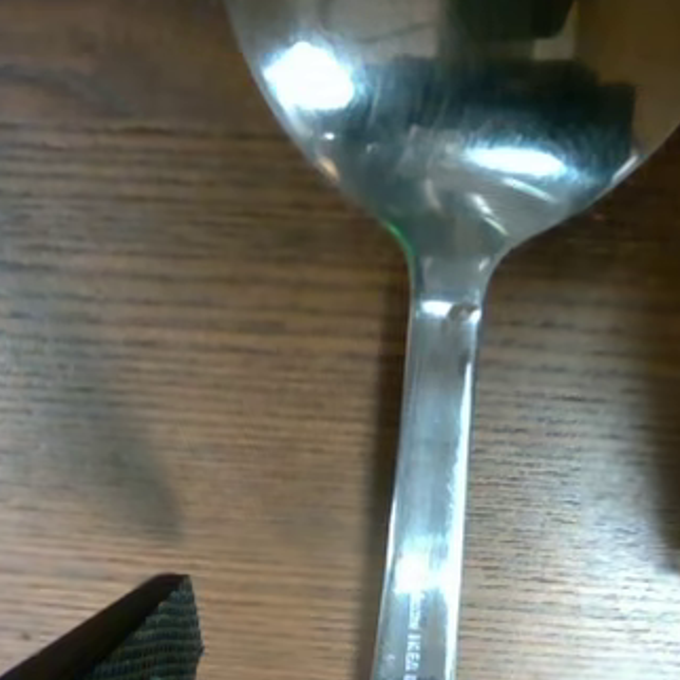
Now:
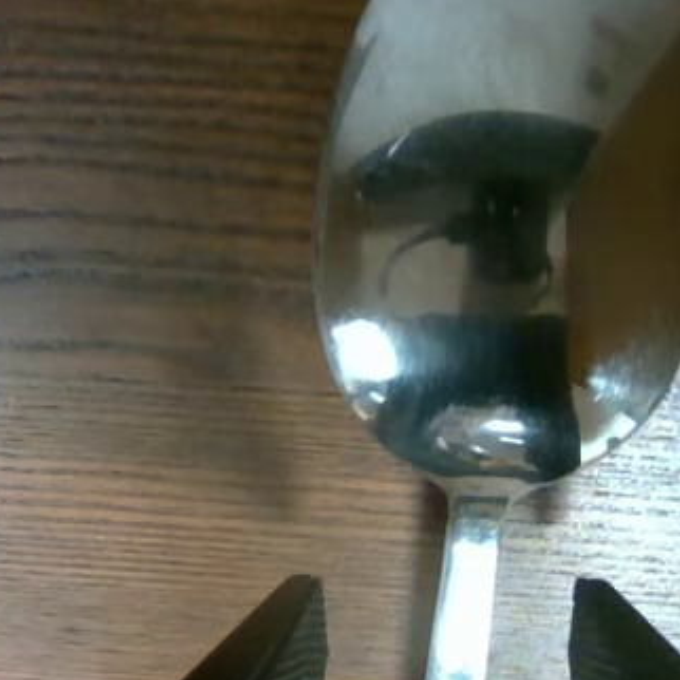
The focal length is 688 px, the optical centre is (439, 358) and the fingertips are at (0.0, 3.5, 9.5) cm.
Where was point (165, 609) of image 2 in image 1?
[86, 453]
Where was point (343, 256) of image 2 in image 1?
out of view
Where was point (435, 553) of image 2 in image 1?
[405, 372]
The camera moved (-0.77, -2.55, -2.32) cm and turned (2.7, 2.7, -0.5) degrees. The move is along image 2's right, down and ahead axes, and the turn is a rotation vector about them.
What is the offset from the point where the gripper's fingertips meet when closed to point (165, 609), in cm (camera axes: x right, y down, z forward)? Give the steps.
Same point in image 1: (86, 453)
Lens distortion: small
Without the rotation = (86, 453) rotated by (-2.7, -2.7, 0.5) degrees = (40, 486)
Shift in x = 40 - 165 = -125 px
Pixels from centre = 40 - 439 = -399 px
Depth = (focal length × move right - pixels from centre × move ahead) / shift = (688 × (-0.77) - (-399) × (-2.32)) / (-125) = (-529.76 - 925.68) / (-125) = -1455.44 / (-125) = 11.6 cm
Right of the camera = (x - centre x) × depth / focal length = (165 - 439) × 11.6 / 688 = -4.6 cm
Down from the camera = (y - centre y) × depth / focal length = (609 - 358) × 11.6 / 688 = 4.2 cm
From the fingertips = (right, down, depth) - fingertips = (-4.6, 4.2, 11.6) - (0.0, 3.5, 9.5) = (-4.6, 0.7, 2.1) cm
Would the fingertips close on that exact spot? no
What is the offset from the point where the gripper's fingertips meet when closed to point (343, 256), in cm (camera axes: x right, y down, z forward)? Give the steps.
Same point in image 1: out of view, so can't triangulate
Estimated depth ≈ 7.7 cm
Right of the camera = (x - centre x) × depth / focal length = (343 - 439) × 7.7 / 688 = -1.1 cm
Down from the camera = (y - centre y) × depth / focal length = (256 - 358) × 7.7 / 688 = -1.1 cm
From the fingertips = (right, down, depth) - fingertips = (-1.1, -1.1, 7.7) - (0.0, 3.5, 9.5) = (-1.1, -4.6, -1.8) cm
Would the fingertips close on that exact spot? no
